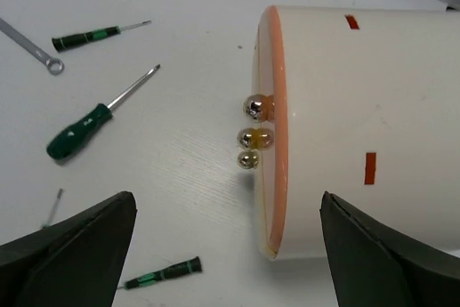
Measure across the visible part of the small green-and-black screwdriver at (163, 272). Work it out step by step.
Real size ≈ 10.0 cm
Endpoints: (123, 284), (200, 263)
Size in pixels = √((200 - 123)² + (284 - 263)²) = 80 px
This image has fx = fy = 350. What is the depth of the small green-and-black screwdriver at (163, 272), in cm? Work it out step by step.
Depth = focal length · real size / size in pixels = 350 · 10.0 / 80 = 43.8 cm
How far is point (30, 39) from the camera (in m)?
0.528
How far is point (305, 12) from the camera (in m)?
0.262
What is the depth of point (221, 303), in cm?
43.0
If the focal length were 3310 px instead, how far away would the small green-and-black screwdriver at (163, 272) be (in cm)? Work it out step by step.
Depth = focal length · real size / size in pixels = 3310 · 10.0 / 80 = 413.8 cm
